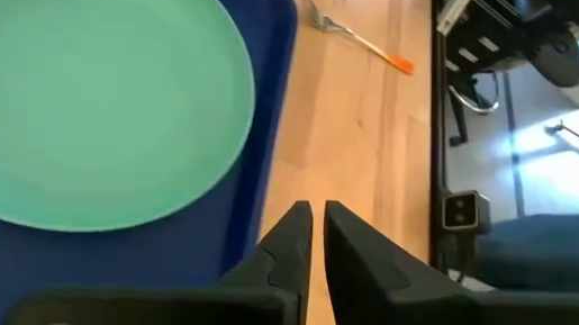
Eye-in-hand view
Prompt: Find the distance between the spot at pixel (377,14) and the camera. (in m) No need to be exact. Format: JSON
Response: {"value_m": 0.53}

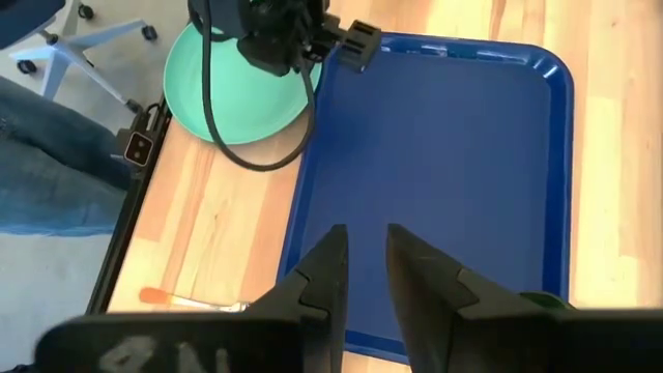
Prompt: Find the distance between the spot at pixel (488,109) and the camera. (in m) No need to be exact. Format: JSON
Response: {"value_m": 0.48}

